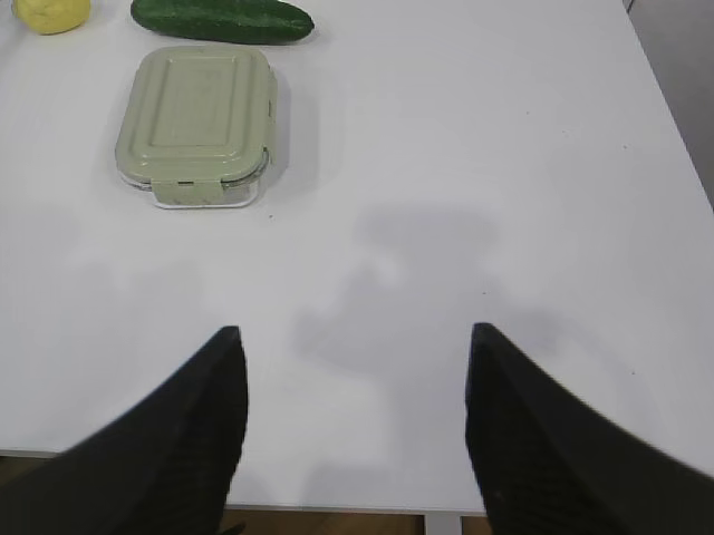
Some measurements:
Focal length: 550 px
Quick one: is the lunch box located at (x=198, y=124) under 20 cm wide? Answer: Yes
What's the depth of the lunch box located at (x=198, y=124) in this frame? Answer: 39.4 cm
